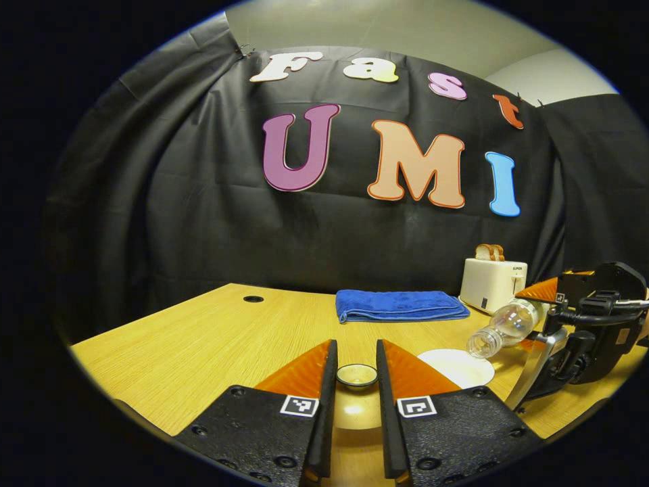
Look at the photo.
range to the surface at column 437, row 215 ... 619 millimetres.
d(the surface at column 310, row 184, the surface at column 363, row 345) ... 472 millimetres.
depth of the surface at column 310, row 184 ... 583 millimetres.
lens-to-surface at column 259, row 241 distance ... 650 millimetres.
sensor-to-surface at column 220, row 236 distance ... 631 millimetres.
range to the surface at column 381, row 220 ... 622 millimetres.
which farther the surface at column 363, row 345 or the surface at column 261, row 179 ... The surface at column 261, row 179.
